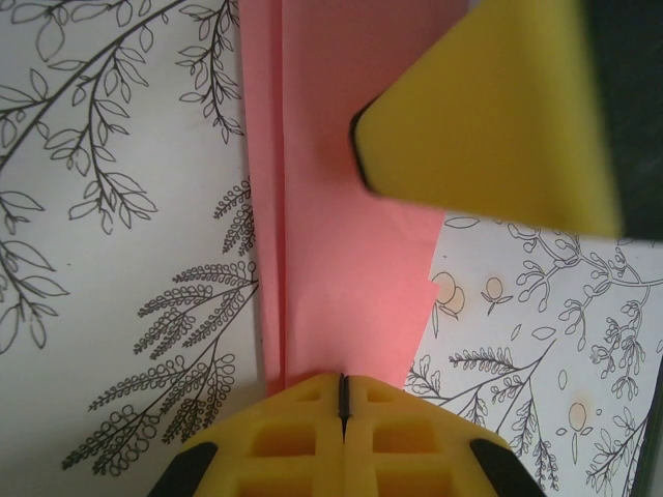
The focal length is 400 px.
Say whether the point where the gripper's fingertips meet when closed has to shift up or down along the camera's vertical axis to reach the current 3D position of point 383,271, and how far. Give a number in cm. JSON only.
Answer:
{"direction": "up", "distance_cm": 2.8}

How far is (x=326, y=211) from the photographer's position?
98mm

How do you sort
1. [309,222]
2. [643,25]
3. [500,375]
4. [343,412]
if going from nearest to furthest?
[643,25]
[343,412]
[309,222]
[500,375]

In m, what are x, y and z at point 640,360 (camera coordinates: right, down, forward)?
(0.118, 0.043, 0.154)

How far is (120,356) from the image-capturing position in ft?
0.257

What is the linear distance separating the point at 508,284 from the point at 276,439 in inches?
3.49

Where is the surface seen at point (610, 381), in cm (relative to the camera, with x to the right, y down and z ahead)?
(10.0, 4.8, 14.4)

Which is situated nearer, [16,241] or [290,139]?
[16,241]

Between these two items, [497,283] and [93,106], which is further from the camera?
[497,283]

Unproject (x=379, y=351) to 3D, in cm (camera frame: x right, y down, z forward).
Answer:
(1.1, 2.6, 10.2)

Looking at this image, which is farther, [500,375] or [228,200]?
[500,375]

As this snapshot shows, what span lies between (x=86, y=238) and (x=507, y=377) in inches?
4.63

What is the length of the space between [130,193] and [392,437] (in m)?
0.070

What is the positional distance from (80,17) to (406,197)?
7.7 centimetres

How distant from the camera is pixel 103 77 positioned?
0.083m

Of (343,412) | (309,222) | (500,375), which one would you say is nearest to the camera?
(343,412)

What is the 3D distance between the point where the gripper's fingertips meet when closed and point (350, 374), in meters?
0.006

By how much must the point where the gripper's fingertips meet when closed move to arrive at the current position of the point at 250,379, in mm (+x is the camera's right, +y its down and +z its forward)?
(-20, -6, -5)

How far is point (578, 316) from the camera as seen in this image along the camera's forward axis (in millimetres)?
141

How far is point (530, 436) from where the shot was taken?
0.405 ft

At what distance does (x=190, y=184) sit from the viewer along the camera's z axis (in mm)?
88

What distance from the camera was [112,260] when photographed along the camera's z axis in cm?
8.0

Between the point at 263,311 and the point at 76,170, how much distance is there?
47mm

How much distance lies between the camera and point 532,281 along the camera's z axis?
13.3 centimetres

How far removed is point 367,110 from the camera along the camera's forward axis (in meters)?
0.068

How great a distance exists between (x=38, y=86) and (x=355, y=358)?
0.089 metres

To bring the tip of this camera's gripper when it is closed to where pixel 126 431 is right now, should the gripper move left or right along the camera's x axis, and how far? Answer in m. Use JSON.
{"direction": "left", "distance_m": 0.042}
